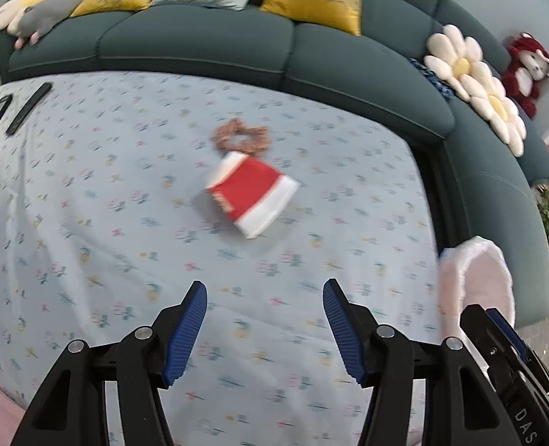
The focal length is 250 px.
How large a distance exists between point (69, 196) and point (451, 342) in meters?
0.392

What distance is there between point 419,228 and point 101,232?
45.7 cm

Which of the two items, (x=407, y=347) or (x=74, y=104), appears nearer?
(x=407, y=347)

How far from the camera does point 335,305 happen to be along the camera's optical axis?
10.5 centimetres

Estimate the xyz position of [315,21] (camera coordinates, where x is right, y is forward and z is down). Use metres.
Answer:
(0.187, 0.799, -0.866)

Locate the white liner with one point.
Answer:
(476, 275)

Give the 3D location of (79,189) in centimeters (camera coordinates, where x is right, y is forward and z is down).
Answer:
(-26.1, 25.4, -4.4)

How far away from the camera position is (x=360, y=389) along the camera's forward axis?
231 millimetres

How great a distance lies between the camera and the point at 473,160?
672 mm

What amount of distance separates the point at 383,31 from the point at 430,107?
1.753 ft

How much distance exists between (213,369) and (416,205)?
0.391 m

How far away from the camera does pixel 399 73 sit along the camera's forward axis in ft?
2.452

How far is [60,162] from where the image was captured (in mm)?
260

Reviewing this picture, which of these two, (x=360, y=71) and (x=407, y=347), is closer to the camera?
(x=407, y=347)

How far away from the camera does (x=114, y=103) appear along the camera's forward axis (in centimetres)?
33.0

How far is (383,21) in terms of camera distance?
0.851m

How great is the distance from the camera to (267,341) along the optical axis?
0.238 m

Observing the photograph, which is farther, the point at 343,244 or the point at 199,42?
the point at 199,42
